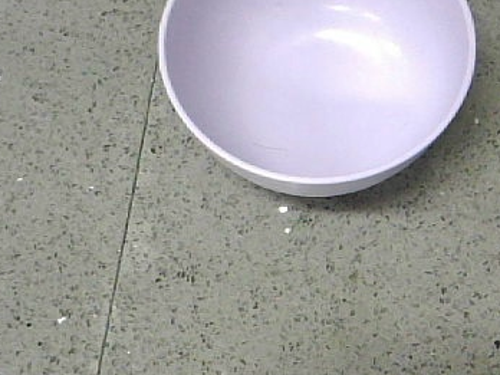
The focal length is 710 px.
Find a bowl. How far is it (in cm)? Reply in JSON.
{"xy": [316, 66], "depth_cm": 35.0}
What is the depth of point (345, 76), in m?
0.348
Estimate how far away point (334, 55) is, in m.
0.351
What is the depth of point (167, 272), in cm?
33.1
